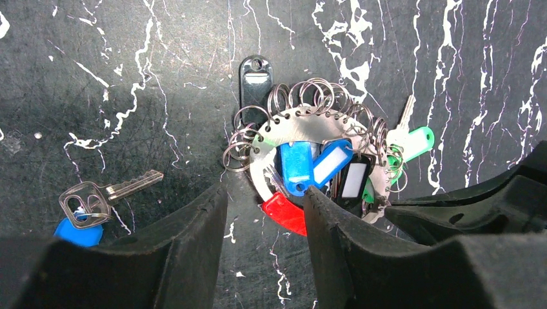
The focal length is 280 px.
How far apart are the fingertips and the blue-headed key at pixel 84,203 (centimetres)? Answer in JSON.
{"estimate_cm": 10.0}
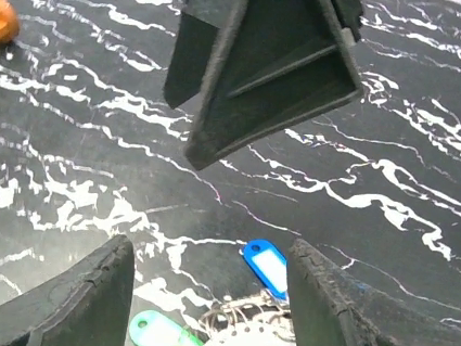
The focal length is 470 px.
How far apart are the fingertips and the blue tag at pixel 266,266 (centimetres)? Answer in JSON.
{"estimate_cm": 15.7}
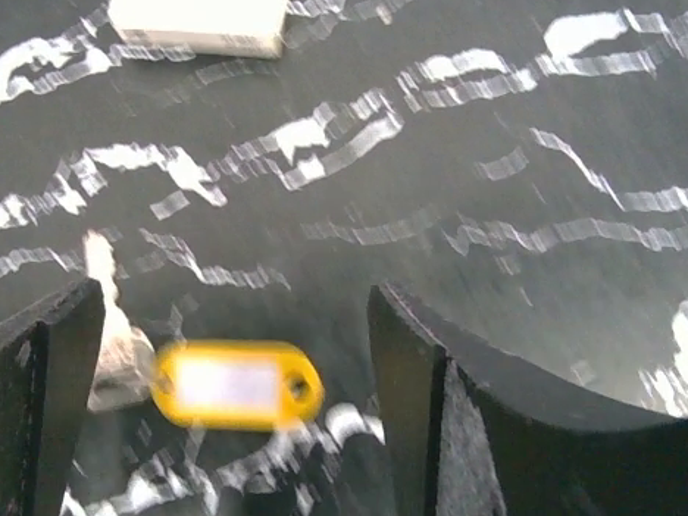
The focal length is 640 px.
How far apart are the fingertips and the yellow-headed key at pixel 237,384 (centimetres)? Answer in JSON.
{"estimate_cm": 4.6}
